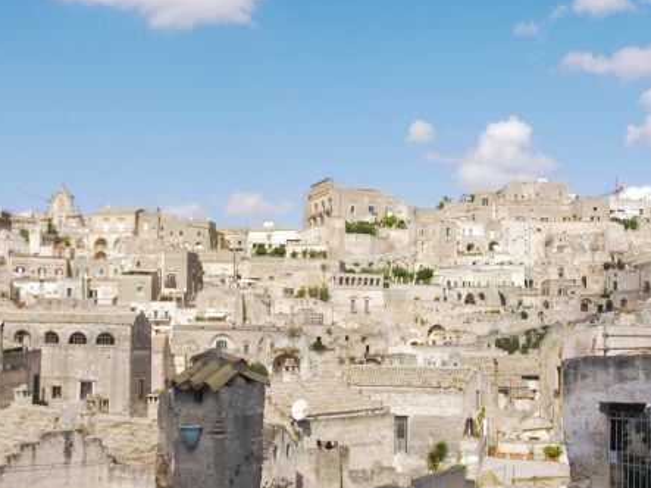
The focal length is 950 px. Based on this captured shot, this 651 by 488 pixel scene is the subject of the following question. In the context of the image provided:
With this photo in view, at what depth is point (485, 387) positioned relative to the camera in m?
42.6

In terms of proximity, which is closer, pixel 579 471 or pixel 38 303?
pixel 579 471

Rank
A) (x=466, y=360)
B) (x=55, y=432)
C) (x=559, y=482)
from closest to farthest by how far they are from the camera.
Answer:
(x=55, y=432) → (x=559, y=482) → (x=466, y=360)

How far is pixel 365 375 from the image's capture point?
134ft

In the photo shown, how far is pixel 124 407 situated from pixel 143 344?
11.9 ft

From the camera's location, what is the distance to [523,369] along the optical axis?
64.8 m

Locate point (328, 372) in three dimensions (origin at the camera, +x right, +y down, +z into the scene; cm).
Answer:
(13, 565, 4142)

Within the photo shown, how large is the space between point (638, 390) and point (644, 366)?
14.7 inches

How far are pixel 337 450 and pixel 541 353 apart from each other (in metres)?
40.9

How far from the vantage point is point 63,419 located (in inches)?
892

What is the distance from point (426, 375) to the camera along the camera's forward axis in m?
40.7

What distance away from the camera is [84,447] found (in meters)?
19.1

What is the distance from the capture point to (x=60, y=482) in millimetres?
18571

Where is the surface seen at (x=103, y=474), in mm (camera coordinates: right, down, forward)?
(-4506, 4681, 19204)

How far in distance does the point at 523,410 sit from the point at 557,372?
6229 mm

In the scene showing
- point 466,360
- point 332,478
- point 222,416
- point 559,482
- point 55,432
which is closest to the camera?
point 222,416

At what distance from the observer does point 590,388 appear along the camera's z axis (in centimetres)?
1489

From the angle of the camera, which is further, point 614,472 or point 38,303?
point 38,303

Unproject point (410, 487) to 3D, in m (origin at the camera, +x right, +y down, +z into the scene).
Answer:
(1.28, 3.65, 14.12)

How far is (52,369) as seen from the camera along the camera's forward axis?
41955mm

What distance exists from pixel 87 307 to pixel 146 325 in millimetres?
16412

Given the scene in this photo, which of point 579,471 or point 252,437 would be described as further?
point 579,471

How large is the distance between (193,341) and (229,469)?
198 feet
